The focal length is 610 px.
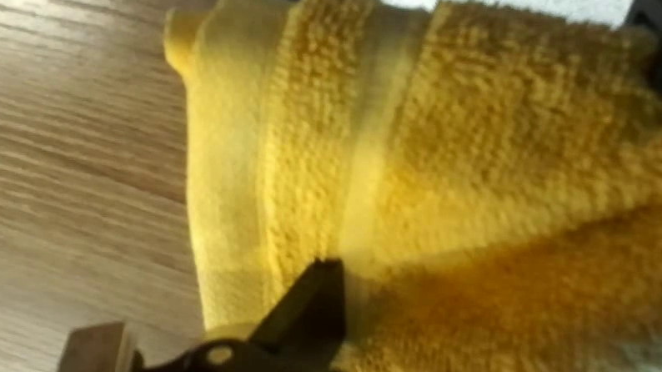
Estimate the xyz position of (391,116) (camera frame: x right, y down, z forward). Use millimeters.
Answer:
(11, -13, 113)

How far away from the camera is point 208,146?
0.128 m

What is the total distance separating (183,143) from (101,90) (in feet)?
0.072

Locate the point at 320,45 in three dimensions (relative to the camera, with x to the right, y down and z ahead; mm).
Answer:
(-2, -26, 115)

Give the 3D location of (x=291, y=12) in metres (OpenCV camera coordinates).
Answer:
(-0.007, -0.033, 0.118)

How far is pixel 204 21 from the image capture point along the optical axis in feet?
0.404

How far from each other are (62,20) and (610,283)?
0.411ft

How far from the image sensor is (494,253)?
113 millimetres

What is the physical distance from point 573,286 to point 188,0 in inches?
3.70

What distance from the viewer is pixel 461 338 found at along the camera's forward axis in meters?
0.117

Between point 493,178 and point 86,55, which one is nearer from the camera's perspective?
point 493,178

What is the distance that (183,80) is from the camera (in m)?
0.132

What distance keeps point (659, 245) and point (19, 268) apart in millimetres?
166

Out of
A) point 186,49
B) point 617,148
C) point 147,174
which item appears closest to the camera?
point 617,148

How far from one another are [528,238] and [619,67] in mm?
34

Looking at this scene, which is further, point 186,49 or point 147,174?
point 147,174

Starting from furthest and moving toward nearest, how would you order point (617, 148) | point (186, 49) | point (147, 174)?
point (147, 174), point (186, 49), point (617, 148)

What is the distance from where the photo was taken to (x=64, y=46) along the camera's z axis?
14.3 centimetres

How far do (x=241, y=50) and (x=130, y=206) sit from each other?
0.060m

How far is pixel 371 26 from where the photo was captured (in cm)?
11.6

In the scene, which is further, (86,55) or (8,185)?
(8,185)

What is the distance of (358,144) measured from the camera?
11.6cm

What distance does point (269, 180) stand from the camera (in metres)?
0.123
